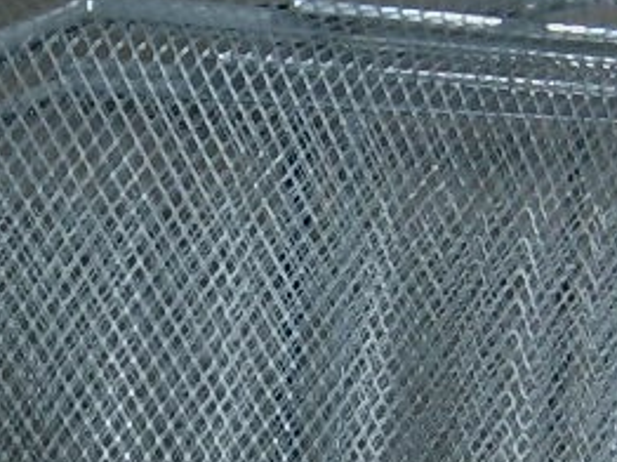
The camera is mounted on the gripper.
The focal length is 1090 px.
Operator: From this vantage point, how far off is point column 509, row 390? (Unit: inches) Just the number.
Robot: 12.8
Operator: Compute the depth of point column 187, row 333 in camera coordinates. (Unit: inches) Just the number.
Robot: 12.2
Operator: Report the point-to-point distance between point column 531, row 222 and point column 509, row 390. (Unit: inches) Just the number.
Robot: 1.9
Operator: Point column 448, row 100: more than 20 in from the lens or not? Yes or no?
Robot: no
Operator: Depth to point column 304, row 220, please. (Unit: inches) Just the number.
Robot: 12.5
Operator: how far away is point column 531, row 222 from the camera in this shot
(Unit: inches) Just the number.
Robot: 13.0
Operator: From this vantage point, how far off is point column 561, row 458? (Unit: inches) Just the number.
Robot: 12.9
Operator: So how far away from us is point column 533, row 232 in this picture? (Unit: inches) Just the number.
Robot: 13.0
